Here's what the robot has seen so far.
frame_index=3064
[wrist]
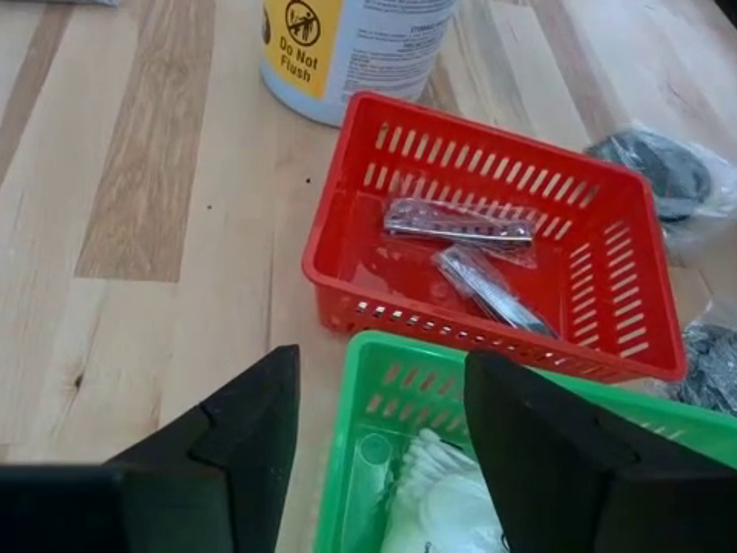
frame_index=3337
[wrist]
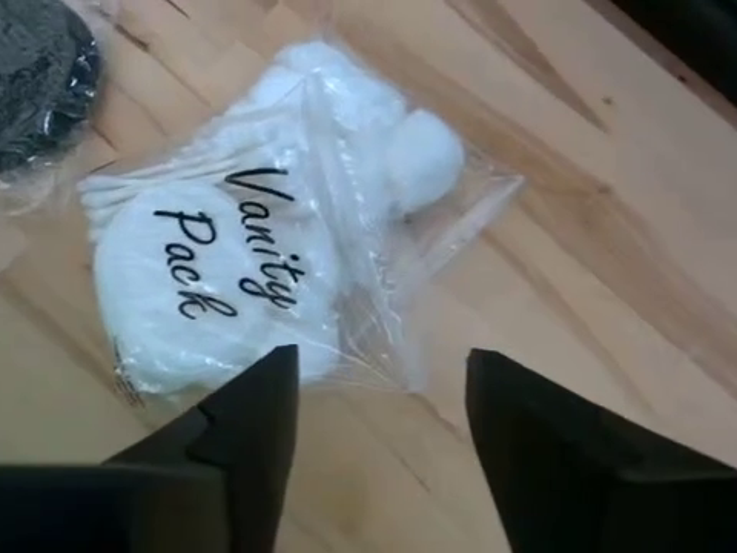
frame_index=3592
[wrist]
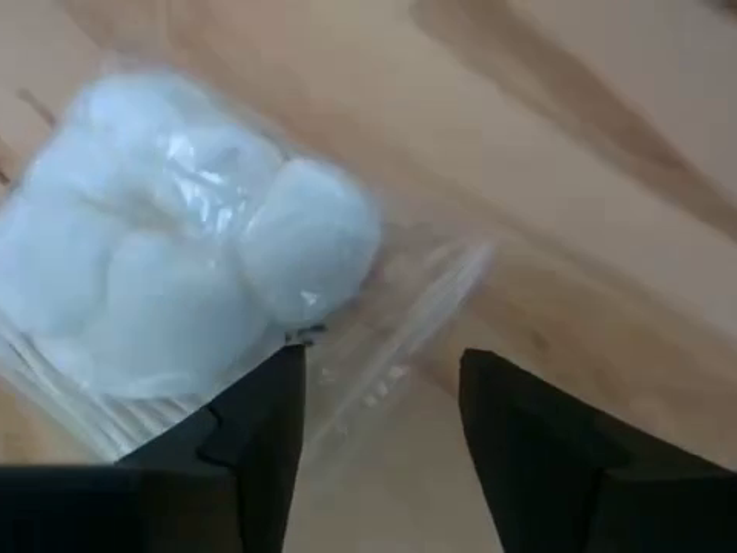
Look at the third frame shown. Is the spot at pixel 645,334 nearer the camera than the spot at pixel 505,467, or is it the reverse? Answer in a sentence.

Of the spot at pixel 645,334 and the spot at pixel 505,467, the lower depth value goes to the spot at pixel 505,467.

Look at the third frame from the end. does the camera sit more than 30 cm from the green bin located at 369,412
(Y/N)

N

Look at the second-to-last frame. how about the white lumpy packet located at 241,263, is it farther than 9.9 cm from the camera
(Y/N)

Y

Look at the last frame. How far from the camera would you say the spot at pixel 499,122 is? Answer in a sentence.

In camera coordinates, the spot at pixel 499,122 has a depth of 12.2 cm.

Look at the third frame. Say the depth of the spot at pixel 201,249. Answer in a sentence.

From the lens, the spot at pixel 201,249 is about 10.8 cm away.

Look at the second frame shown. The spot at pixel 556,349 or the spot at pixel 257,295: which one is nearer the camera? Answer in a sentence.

Between the spot at pixel 556,349 and the spot at pixel 257,295, the one closer to the camera is the spot at pixel 257,295.

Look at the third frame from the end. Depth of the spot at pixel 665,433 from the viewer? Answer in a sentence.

The spot at pixel 665,433 lies at roughly 19.7 cm from the camera.

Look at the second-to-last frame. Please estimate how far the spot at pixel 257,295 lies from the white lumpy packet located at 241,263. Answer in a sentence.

A string stretched from the spot at pixel 257,295 to the white lumpy packet located at 241,263 would measure 1.1 cm.

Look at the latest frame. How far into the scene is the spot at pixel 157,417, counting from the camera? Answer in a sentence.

The spot at pixel 157,417 is at a depth of 11.1 cm.

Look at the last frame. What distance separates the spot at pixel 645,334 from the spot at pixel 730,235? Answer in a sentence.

The vector from the spot at pixel 645,334 to the spot at pixel 730,235 has a length of 2.8 cm.

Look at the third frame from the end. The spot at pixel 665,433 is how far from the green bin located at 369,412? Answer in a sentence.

The green bin located at 369,412 and the spot at pixel 665,433 are 11.4 cm apart.

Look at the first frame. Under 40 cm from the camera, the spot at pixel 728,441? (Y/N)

Y

